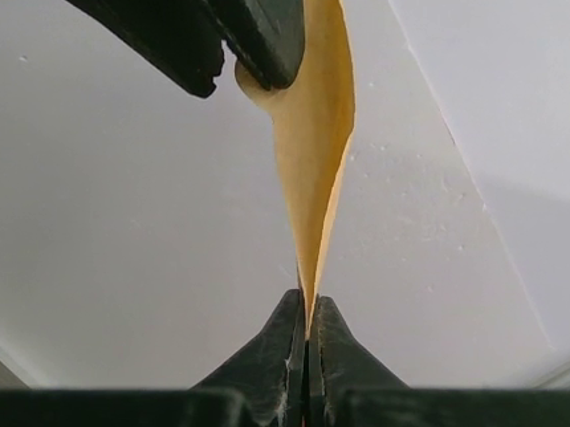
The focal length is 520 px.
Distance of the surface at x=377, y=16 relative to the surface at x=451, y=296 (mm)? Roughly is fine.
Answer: ~356 millimetres
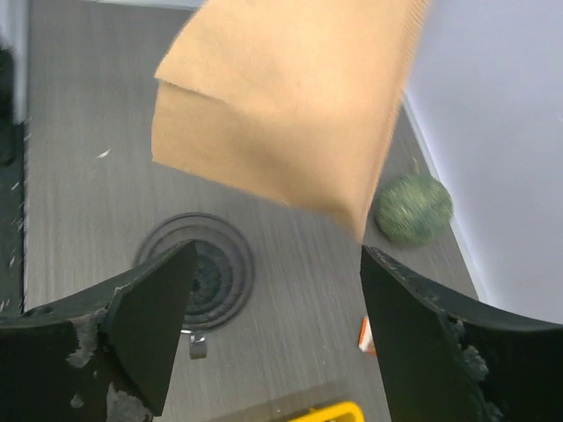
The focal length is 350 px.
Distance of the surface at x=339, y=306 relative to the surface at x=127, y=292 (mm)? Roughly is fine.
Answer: ~489 millimetres
